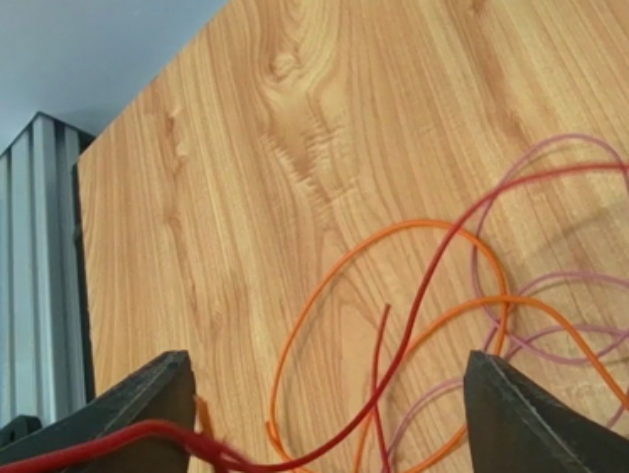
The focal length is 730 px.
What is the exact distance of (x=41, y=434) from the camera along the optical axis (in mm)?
98

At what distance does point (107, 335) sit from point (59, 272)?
0.284 ft

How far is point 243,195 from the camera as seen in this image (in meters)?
0.33

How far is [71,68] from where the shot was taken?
48.1 centimetres

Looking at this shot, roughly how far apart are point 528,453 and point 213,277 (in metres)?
0.25

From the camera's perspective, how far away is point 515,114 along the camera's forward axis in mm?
242

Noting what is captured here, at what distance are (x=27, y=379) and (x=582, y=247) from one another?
33.1 cm

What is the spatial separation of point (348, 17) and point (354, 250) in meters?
0.11

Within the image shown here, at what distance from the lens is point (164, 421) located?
12.0 cm

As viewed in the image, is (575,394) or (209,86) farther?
(209,86)

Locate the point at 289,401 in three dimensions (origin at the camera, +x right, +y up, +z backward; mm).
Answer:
(-10, -63, -276)

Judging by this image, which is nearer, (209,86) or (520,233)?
(520,233)

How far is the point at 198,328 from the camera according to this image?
1.073 feet

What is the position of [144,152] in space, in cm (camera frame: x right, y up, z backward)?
(-9.2, 4.5, -40.1)

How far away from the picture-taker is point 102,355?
0.38 meters

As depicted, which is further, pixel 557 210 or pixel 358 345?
pixel 358 345

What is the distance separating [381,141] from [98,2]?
0.25m

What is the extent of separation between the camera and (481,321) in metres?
0.23

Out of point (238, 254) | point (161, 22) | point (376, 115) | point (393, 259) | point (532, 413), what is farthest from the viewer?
point (161, 22)

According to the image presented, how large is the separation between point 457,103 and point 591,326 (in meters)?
0.10

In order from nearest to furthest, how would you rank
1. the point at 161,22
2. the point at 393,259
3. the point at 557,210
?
1. the point at 557,210
2. the point at 393,259
3. the point at 161,22

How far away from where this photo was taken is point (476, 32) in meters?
0.26

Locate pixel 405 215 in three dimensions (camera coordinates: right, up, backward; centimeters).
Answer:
(3.3, 0.7, -26.3)
